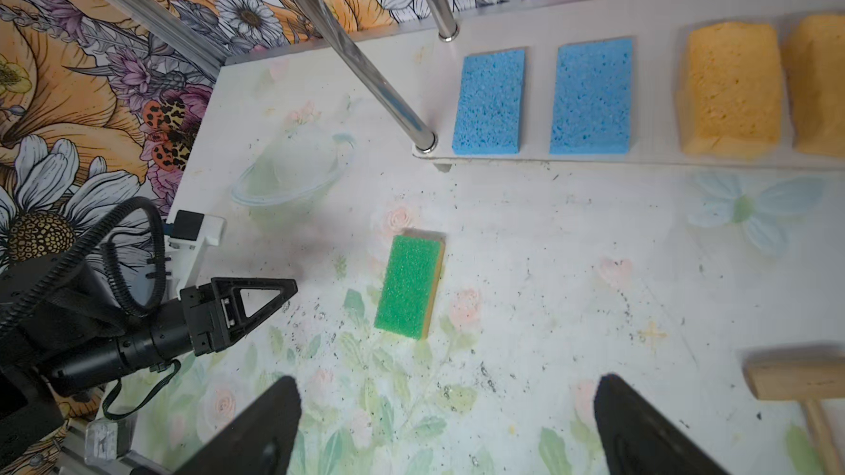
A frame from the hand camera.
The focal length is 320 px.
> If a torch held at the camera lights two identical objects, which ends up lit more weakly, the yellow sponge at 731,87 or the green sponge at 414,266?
the green sponge
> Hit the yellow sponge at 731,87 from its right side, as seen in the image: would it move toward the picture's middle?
yes
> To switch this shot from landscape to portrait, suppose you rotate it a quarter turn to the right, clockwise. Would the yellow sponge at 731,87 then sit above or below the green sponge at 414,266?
below
